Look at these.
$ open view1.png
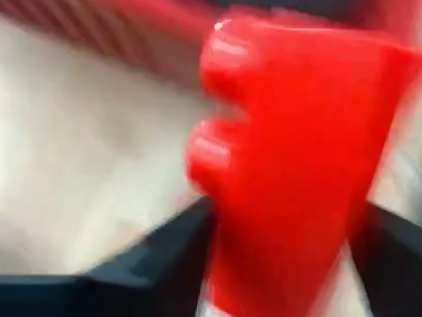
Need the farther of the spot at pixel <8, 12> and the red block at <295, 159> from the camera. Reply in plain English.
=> My answer is the spot at pixel <8, 12>.
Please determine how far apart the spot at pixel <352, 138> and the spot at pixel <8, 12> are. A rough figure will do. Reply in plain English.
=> Around 38cm, point to point.
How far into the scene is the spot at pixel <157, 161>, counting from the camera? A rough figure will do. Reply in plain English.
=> 38cm, roughly.
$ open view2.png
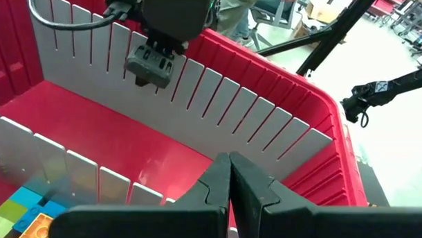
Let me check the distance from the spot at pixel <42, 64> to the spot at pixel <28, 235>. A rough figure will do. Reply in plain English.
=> Roughly 30cm in a straight line.
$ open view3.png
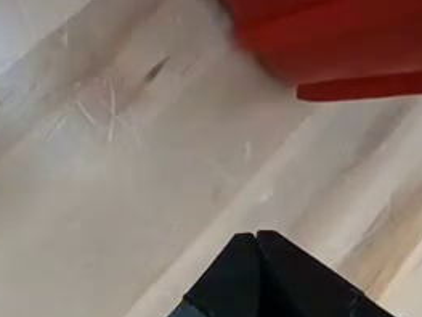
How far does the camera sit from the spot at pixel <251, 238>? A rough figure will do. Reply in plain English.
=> I'd say 10cm.
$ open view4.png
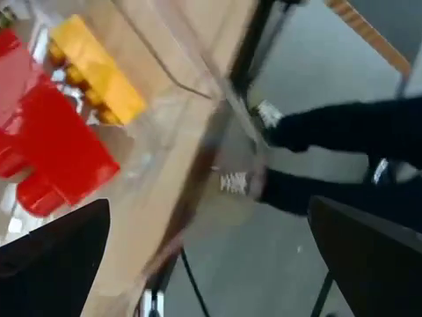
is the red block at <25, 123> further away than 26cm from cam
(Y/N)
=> N
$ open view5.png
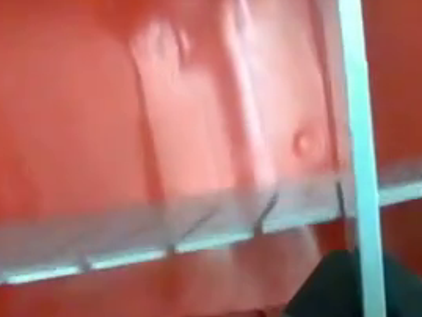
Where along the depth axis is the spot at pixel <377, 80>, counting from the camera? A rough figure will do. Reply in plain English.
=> It's roughly 33cm from the lens.
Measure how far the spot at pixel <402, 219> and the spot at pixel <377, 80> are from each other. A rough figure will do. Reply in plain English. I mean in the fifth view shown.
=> About 9cm.
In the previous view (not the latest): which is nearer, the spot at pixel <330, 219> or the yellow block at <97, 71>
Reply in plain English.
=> Pretty sure it's the spot at pixel <330, 219>.
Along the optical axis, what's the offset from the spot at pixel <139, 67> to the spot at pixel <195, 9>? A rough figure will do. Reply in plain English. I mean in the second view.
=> Close to -5cm.
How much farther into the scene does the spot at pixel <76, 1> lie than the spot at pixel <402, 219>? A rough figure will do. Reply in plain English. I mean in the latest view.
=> Around 5cm deeper.
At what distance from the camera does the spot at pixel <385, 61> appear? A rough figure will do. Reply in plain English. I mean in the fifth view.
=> The depth is 33cm.
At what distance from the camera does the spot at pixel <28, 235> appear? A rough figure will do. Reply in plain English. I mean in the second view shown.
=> Depth: 23cm.
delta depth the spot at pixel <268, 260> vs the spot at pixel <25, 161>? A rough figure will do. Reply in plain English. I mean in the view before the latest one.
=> That's about 114cm.
